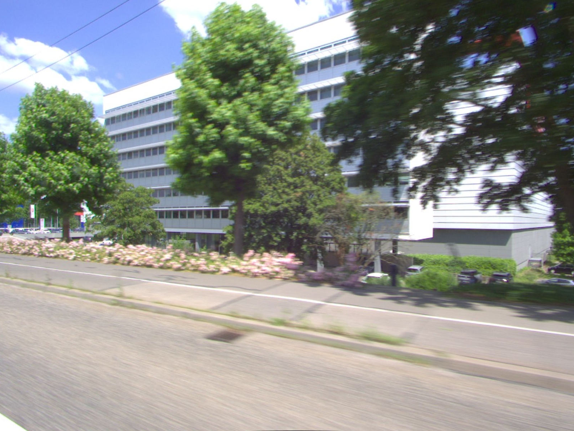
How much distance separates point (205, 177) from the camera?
34.0ft

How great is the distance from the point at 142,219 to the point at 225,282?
33252 mm

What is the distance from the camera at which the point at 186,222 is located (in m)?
55.4

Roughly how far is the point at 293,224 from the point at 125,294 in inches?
666

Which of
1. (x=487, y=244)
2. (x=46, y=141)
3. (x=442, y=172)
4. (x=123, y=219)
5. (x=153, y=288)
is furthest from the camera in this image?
(x=487, y=244)

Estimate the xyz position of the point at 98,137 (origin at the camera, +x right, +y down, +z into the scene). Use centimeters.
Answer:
(-930, -368, 1764)

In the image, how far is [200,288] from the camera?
26.0 ft

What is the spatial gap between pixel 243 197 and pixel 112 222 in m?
32.8

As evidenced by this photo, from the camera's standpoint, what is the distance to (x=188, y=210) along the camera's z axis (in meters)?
55.4

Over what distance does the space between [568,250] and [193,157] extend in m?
51.2

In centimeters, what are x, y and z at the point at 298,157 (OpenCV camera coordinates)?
(78, -389, 2450)

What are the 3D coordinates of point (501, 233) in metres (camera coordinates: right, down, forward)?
(28.61, 2.30, 46.27)

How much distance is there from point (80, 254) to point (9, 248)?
238 inches

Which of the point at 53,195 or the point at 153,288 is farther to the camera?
the point at 53,195

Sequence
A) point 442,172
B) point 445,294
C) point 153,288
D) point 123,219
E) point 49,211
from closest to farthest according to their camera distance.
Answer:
point 153,288 < point 442,172 < point 49,211 < point 445,294 < point 123,219

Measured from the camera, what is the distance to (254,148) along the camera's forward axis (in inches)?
394

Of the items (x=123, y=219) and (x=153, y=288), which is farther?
(x=123, y=219)

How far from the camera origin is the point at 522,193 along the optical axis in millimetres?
11270

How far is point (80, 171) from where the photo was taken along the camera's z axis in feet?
54.1

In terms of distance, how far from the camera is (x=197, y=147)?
9.94 m

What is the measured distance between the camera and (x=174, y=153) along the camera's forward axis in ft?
35.7

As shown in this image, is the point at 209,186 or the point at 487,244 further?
the point at 487,244

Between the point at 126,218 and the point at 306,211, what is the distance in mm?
23905
